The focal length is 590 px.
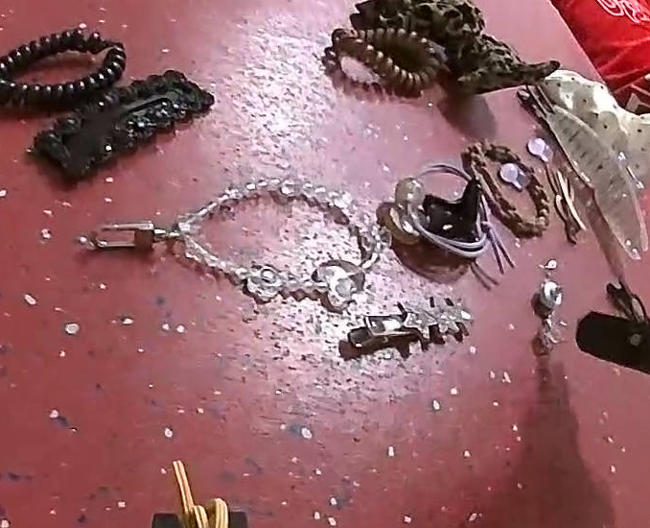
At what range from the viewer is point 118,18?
26.6 centimetres

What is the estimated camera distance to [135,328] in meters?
0.186

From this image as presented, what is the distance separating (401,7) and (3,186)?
24.5cm

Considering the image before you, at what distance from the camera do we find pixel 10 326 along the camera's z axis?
168 millimetres

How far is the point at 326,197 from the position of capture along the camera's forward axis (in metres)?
0.252

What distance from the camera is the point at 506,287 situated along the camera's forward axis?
0.274 metres

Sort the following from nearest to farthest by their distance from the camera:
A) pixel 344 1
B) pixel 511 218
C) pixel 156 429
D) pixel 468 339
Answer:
pixel 156 429 → pixel 468 339 → pixel 511 218 → pixel 344 1

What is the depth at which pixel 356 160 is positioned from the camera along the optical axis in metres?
0.274

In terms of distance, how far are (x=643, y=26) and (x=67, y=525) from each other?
1.271 m

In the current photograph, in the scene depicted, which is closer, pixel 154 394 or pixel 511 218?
pixel 154 394

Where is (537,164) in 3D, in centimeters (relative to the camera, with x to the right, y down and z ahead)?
(13.2, -6.4, 34.6)

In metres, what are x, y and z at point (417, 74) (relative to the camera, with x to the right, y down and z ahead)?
(0.055, -0.107, 0.319)

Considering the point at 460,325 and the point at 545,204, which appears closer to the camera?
the point at 460,325

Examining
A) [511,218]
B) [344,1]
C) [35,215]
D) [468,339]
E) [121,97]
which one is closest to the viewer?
[35,215]

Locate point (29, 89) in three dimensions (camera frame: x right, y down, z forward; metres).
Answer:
(-0.113, -0.075, 0.210)

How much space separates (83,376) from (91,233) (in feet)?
0.177

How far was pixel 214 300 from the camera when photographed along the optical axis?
0.670 feet

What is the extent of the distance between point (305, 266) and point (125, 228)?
71mm

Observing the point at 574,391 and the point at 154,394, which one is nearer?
the point at 154,394

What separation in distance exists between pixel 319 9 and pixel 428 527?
0.943ft

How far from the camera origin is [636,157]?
0.375 metres

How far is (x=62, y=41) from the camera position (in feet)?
0.753

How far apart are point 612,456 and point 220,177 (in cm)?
22.1
